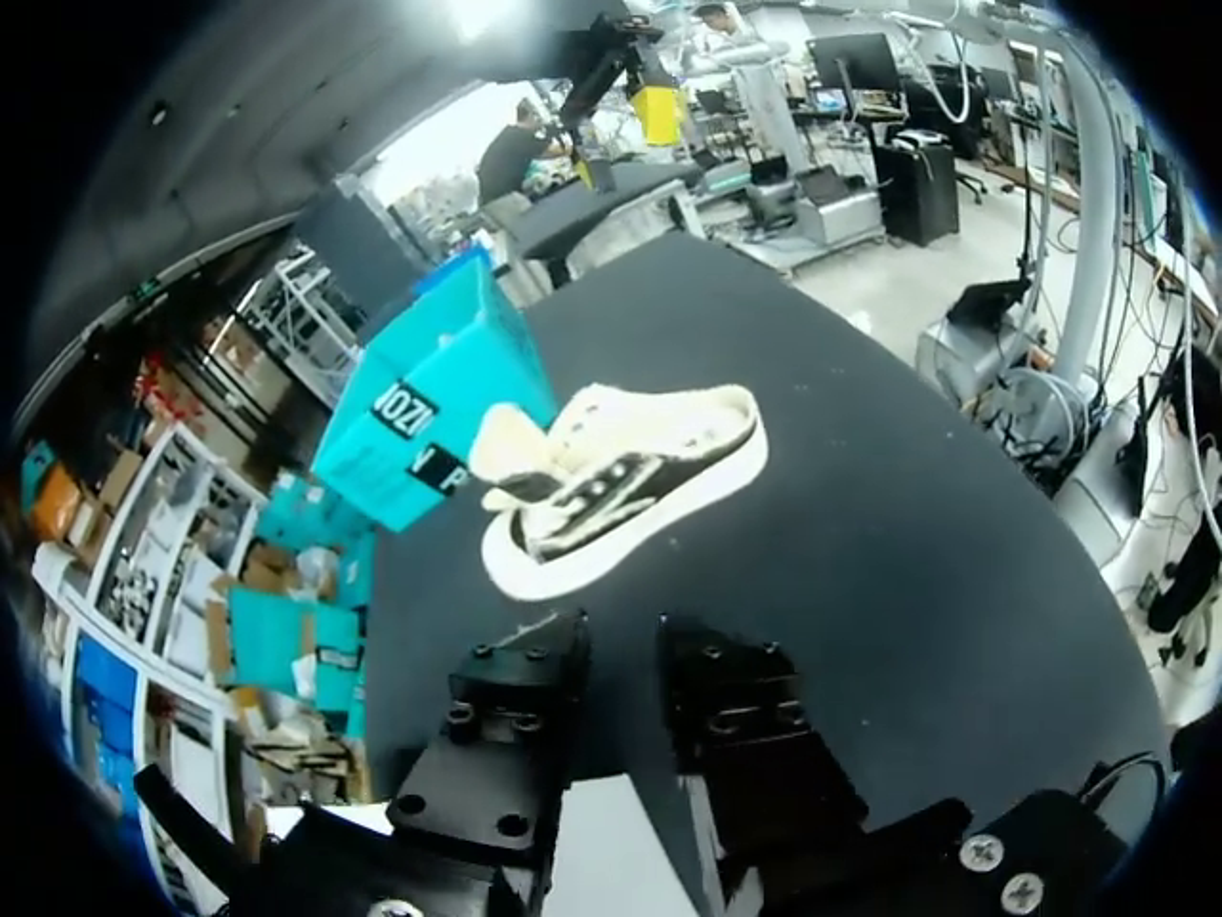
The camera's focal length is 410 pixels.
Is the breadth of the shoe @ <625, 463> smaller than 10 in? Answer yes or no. yes
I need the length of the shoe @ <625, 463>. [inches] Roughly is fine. 9 in
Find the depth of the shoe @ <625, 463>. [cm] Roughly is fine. 26 cm
